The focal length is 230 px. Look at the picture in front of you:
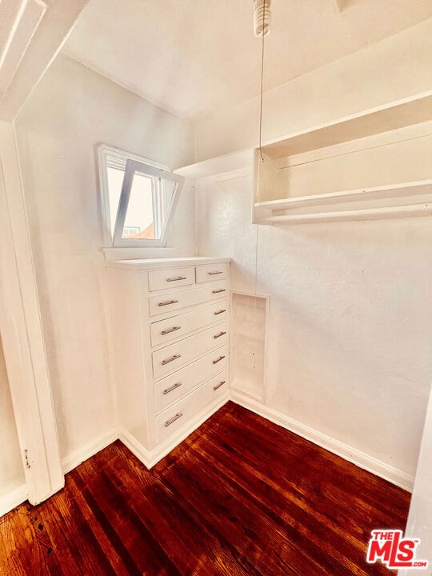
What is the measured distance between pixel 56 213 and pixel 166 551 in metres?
1.91

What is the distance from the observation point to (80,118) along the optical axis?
4.77 feet

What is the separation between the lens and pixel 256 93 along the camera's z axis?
5.71 feet

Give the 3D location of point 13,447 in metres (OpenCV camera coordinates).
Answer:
(-1.18, 0.93, 1.35)

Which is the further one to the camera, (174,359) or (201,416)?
(201,416)

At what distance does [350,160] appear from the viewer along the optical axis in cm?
144

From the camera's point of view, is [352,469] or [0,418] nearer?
[0,418]

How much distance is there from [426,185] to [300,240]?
72 centimetres

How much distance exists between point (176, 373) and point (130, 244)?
103cm

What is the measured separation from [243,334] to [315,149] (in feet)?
5.17

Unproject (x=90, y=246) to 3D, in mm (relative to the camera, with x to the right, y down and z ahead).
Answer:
(-854, -285, 1564)

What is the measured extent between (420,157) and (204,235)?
1592mm

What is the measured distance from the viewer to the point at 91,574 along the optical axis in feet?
3.45

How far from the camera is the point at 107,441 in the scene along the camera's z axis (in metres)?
1.76

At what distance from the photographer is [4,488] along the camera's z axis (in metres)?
1.33

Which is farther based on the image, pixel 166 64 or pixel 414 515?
pixel 166 64

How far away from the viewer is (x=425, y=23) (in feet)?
3.86

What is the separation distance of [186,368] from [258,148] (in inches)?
64.0

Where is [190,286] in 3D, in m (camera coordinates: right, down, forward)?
(-0.19, -0.01, 1.72)

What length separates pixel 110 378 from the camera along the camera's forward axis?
177 centimetres

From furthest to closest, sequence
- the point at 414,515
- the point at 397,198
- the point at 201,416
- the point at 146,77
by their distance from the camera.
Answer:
1. the point at 201,416
2. the point at 146,77
3. the point at 397,198
4. the point at 414,515

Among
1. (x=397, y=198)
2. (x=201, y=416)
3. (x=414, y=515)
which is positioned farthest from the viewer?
(x=201, y=416)

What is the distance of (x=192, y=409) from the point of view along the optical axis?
1.87 metres
